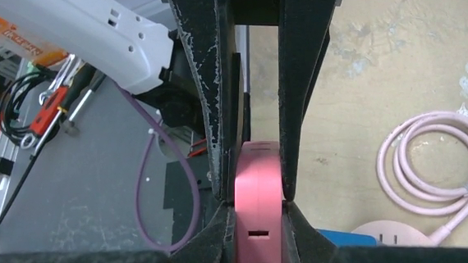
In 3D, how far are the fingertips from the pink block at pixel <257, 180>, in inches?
1.1 inches
